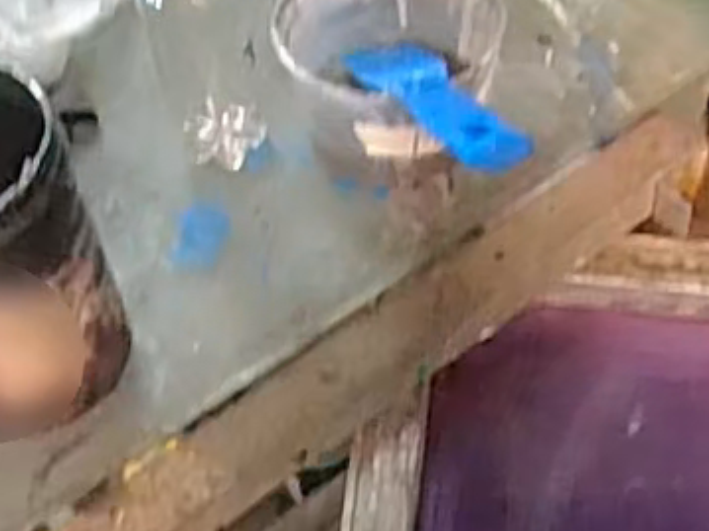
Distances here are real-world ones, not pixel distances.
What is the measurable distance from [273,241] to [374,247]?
62 mm

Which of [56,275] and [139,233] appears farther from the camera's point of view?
[139,233]

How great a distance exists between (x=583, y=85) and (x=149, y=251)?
27.9 cm

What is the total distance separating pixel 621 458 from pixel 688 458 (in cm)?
4.0

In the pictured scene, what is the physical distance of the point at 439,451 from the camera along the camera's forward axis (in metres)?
0.722

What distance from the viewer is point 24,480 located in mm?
594

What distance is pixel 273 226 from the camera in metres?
0.691

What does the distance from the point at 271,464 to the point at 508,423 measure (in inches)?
6.29

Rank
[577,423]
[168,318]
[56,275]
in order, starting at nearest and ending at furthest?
[56,275] < [168,318] < [577,423]

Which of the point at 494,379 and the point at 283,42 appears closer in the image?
the point at 283,42

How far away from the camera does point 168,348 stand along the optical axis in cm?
63.4

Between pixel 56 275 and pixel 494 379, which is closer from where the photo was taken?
pixel 56 275

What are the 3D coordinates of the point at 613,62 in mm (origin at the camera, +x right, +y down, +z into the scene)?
(161, -126, 739)

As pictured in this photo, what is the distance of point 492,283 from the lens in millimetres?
707

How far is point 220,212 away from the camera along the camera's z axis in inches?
27.36

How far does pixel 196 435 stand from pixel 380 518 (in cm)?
11.4

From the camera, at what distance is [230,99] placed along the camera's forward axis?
73.2cm

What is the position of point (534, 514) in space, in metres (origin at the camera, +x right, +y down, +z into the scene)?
(0.106, 0.147, 0.696)

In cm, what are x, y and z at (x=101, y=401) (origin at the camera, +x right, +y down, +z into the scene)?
(-13.1, 7.1, 62.1)

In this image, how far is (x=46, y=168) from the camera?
1.667ft

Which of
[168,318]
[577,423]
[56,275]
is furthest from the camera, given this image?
[577,423]

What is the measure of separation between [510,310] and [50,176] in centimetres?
31.1

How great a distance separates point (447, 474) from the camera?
71.1 cm
